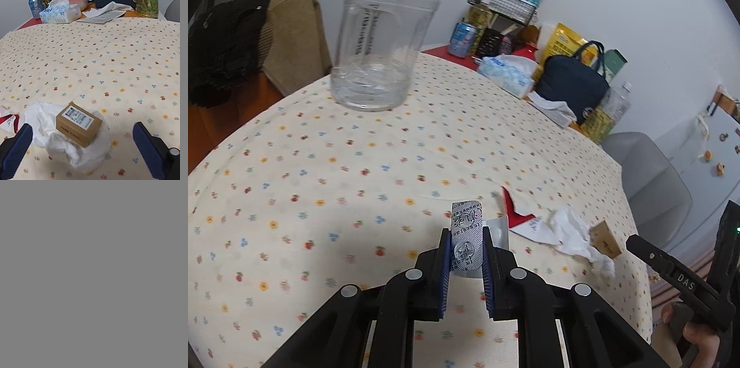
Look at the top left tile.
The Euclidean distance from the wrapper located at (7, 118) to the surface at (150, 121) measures 22.4 centimetres.
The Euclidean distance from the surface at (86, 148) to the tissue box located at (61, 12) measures 43.2 centimetres.
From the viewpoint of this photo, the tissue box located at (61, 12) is 41.7 centimetres away.
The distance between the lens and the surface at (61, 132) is 16.5 centimetres.
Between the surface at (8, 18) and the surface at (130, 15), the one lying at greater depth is the surface at (8, 18).
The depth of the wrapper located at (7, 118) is 20.3 centimetres.
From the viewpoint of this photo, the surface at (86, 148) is 15.9 centimetres away.
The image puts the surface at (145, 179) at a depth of 12.7 centimetres.
